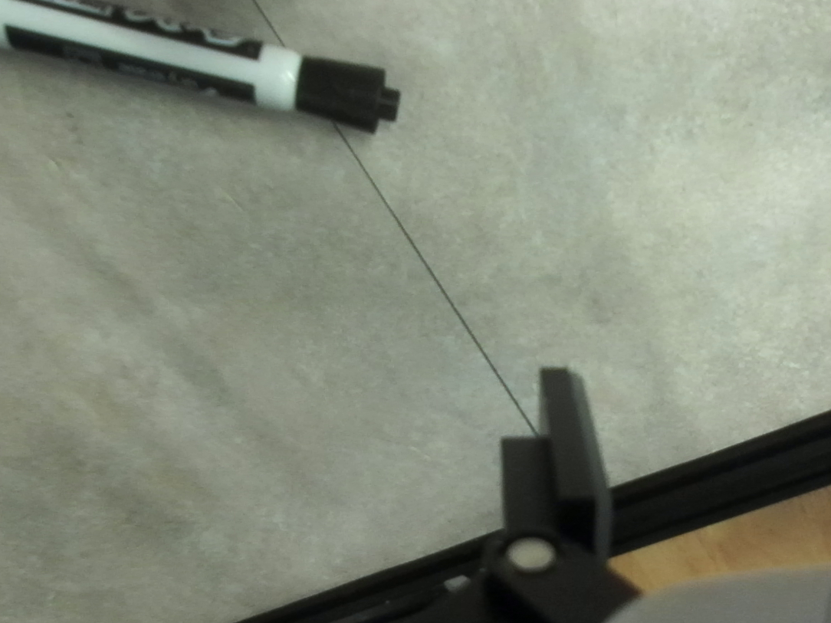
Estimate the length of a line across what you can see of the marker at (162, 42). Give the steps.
True span ≈ 1.5 cm
Endpoints: (153, 81), (168, 20)
Apparent span = √((168 − 153)² + (81 − 20)²) = 63 px
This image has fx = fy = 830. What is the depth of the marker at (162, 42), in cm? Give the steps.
Depth = focal length × true span / apparent span = 830 × 1.5 / 63 = 19.8 cm
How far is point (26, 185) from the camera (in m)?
0.24
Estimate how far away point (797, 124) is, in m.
0.25
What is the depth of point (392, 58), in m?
0.23
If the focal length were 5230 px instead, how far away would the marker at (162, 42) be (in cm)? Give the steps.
Depth = focal length × true span / apparent span = 5230 × 1.5 / 63 = 124.5 cm
